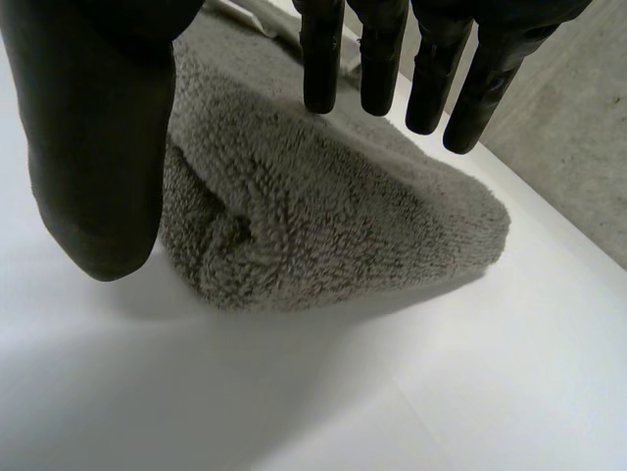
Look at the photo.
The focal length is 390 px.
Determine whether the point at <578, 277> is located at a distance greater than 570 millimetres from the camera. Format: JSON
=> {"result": false}
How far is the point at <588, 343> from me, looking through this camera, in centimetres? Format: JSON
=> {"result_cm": 32}
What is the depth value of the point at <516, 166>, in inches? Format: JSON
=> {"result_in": 24}
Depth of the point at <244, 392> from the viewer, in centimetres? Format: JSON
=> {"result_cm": 16}
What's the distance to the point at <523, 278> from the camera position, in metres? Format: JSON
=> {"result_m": 0.34}
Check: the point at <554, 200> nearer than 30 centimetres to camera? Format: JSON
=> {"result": false}
